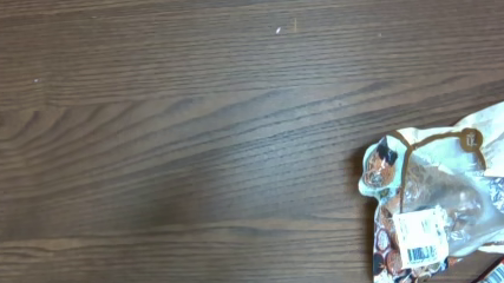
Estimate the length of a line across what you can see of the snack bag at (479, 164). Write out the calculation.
True span ≈ 13.1 cm
Endpoints: (469, 116), (497, 251)
Span in the image = √((497 - 469)² + (251 - 116)²) = 138 px
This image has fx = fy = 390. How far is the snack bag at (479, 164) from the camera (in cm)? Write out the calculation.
Depth = focal length · true span / span in the image = 390 · 13.1 / 138 = 37.0 cm
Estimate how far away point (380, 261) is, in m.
0.347
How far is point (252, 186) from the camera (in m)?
0.365
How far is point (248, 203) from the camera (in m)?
0.366
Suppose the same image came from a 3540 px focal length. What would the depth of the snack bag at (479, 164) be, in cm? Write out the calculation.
Depth = focal length · true span / span in the image = 3540 · 13.1 / 138 = 336.0 cm
